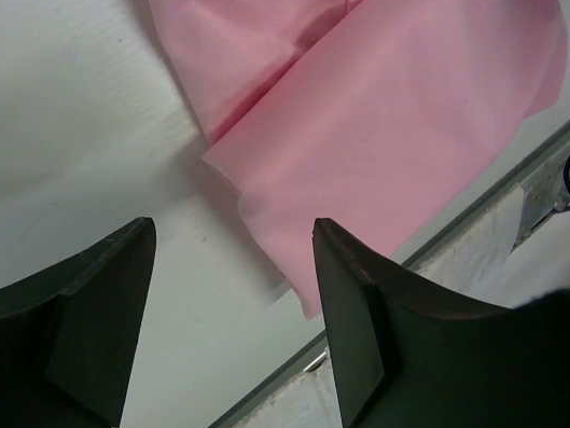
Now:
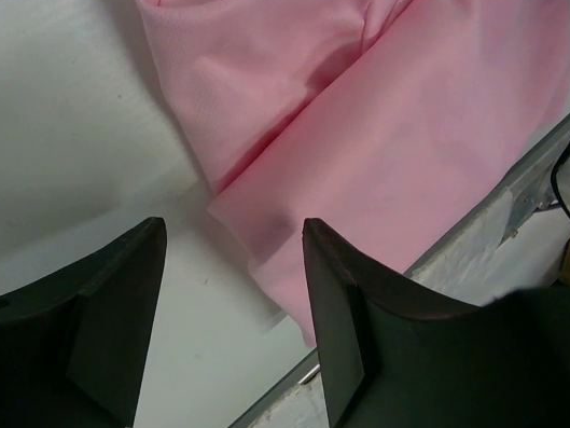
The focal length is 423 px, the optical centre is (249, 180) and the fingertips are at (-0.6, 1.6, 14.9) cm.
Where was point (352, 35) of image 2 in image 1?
out of view
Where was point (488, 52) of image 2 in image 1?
[472, 22]
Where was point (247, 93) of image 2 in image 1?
[237, 42]
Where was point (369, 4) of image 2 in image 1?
out of view
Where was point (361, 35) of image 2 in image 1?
out of view
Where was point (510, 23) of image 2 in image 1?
out of view
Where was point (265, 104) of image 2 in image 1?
[255, 56]
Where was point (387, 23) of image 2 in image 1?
out of view
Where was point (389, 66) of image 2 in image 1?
[371, 25]
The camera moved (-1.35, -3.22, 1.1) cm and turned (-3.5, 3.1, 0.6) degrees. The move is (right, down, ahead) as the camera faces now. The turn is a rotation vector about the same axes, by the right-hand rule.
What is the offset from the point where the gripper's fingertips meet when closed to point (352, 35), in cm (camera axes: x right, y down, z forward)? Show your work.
Same point in image 1: out of view, so can't triangulate
Estimated depth ≈ 16.3 cm
Right of the camera = (x − centre x) × depth ÷ focal length = (352 − 249) × 16.3 ÷ 423 = 4.0 cm
Down from the camera = (y − centre y) × depth ÷ focal length = (35 − 180) × 16.3 ÷ 423 = -5.6 cm
From the fingertips = (right, down, depth) − fingertips = (4.0, -5.6, 16.3) − (-0.6, 1.6, 14.9) = (4.6, -7.2, 1.4) cm
Between the fingers? no
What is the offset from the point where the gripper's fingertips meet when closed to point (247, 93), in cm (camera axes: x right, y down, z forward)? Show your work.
Same point in image 1: (237, 42)
Lens distortion: small
Corrected for the turn = (237, 42) rotated by (3.5, -3.1, -0.6) degrees = (212, 13)
Parallax in y = 13 − 93 = -80 px
Pixels from centre = 13 − 180 = -167 px
Depth = (focal length × move down − pixels from centre × move ahead) ÷ parallax = (423 × (-3.22) − (-167) × 1.1) ÷ (-80) = (-1362.06 − (-183.7)) ÷ (-80) = -1178.36 ÷ (-80) = 14.7 cm
Right of the camera = (x − centre x) × depth ÷ focal length = (247 − 249) × 14.7 ÷ 423 = -0.1 cm
Down from the camera = (y − centre y) × depth ÷ focal length = (93 − 180) × 14.7 ÷ 423 = -3.0 cm
From the fingertips = (right, down, depth) − fingertips = (-0.1, -3.0, 14.7) − (-0.6, 1.6, 14.9) = (0.5, -4.6, -0.2) cm
Between the fingers? no
